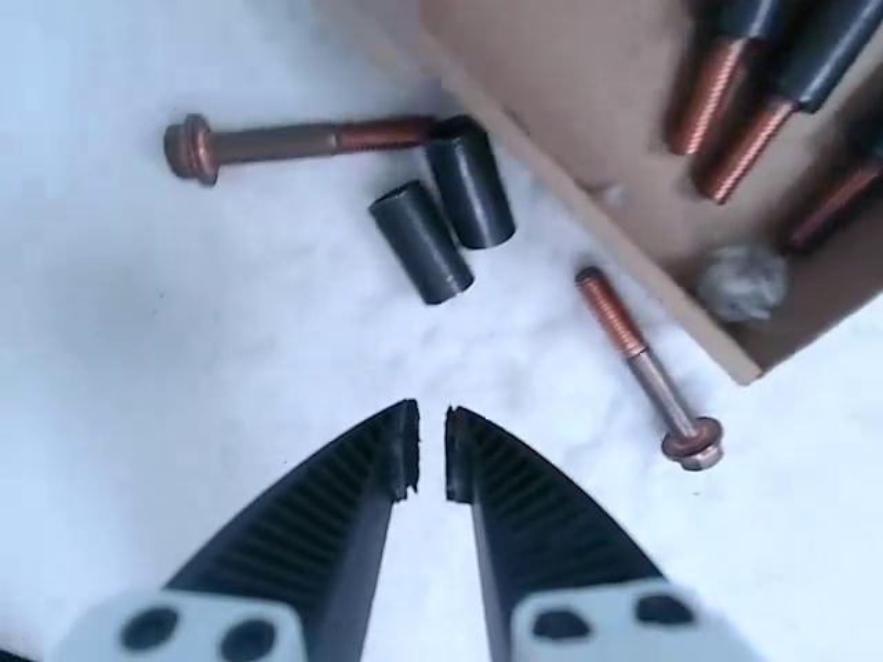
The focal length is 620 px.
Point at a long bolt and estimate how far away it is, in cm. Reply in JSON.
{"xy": [278, 142], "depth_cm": 17.8}
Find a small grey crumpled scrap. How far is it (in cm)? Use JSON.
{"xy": [741, 280], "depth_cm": 18.8}
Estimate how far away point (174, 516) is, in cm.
23.4
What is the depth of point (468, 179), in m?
0.174
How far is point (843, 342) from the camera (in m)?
0.206
